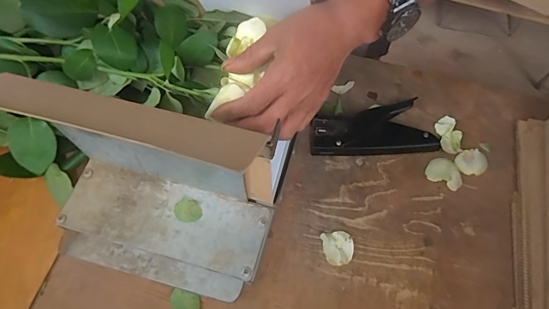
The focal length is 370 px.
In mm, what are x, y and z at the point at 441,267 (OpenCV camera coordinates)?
(182, 123, 409)

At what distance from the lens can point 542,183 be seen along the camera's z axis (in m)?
0.409

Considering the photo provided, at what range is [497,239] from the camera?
1.397ft

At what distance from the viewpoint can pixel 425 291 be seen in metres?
0.396

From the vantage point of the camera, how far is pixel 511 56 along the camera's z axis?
1.433m

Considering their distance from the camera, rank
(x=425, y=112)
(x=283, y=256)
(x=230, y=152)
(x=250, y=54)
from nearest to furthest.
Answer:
(x=230, y=152), (x=250, y=54), (x=283, y=256), (x=425, y=112)

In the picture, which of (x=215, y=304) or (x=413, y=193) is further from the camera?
(x=413, y=193)

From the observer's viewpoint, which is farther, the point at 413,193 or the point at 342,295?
the point at 413,193

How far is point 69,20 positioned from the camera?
15.47 inches

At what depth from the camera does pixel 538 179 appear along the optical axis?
417 mm

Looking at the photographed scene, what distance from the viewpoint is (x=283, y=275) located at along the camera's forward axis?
40.4cm

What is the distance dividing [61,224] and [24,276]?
6.5 centimetres

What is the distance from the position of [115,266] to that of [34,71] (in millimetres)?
242

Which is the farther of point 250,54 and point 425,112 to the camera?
point 425,112

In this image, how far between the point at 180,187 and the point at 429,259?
11.27 inches

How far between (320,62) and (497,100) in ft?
0.960

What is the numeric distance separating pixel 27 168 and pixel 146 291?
0.180 metres

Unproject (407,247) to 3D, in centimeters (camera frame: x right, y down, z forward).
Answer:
(14.8, 10.4, 41.8)

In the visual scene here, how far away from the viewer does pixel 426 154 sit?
1.527 ft

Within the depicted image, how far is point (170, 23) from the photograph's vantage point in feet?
1.305

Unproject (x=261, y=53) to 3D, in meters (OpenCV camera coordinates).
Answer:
(-0.012, -0.097, 0.359)

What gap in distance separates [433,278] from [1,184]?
0.498m

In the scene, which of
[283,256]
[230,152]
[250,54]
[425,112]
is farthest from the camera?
[425,112]
